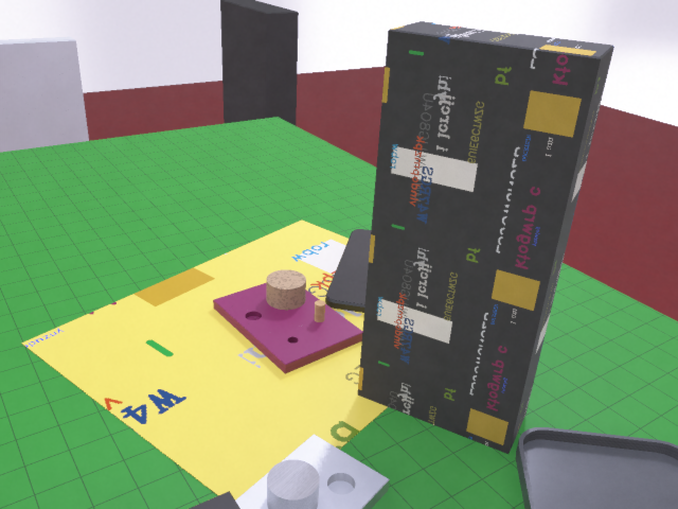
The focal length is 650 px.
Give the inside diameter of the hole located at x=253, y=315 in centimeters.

1.4 cm.

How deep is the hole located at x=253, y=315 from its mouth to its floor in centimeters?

0.5 cm.

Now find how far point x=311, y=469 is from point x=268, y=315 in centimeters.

18.7 cm.

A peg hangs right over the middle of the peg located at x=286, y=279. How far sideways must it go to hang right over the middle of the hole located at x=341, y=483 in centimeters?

20.7 cm.

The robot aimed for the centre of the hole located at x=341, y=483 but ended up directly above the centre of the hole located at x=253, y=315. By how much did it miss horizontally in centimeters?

18.8 cm.

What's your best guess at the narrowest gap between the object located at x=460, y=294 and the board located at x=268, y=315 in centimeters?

3.2 cm.

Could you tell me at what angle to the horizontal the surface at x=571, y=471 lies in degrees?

0 degrees.

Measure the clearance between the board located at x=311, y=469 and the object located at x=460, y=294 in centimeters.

5.8 cm.

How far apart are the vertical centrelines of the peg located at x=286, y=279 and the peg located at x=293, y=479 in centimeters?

21.6 cm.

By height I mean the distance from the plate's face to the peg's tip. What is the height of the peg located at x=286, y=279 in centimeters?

2.0 cm.

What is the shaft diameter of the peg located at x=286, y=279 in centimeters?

3.3 cm.

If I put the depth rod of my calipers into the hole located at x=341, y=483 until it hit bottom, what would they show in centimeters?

0.6 cm.

